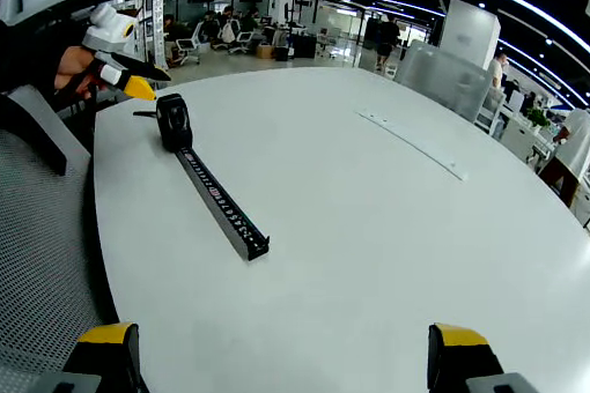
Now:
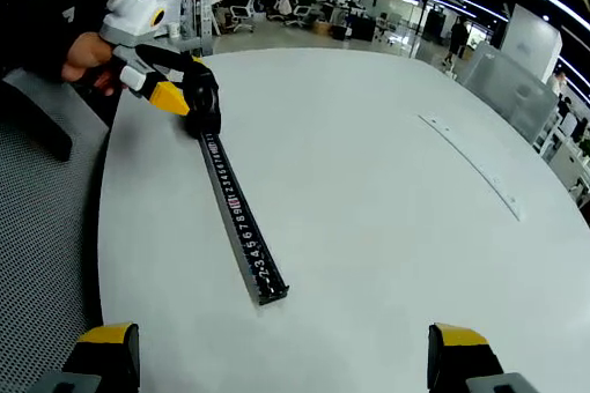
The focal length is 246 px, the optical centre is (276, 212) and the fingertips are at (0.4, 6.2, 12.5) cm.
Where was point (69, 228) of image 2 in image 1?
[73, 232]
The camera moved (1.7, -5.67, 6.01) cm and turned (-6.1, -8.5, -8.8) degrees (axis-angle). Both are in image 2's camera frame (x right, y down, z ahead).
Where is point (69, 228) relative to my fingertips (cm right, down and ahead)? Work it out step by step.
Match in image 1: (73, 232)
Lens distortion: large, but it has little effect on this depth
Without the rotation = (73, 232) rotated by (6.1, 8.5, 8.8) degrees = (129, 180)
Disparity in x = 129 - 69 = 60 px
Pixels from centre = 129 - 276 = -147 px
Depth = (focal length * move right - pixels from centre * move ahead) / disparity = (246 * 1.7 - (-147) * 6.01) / 60 = (418.2 - (-883.47)) / 60 = 1301.67 / 60 = 21.7 cm
Right of the camera ≈ -24.8 cm
Down from the camera ≈ 1.9 cm
Offset = (right, down, depth) - fingertips = (-24.8, 1.9, 21.7) - (0.4, 6.2, 12.5) = (-25.2, -4.3, 9.2) cm
If I closed now, would that point be between the fingertips? no
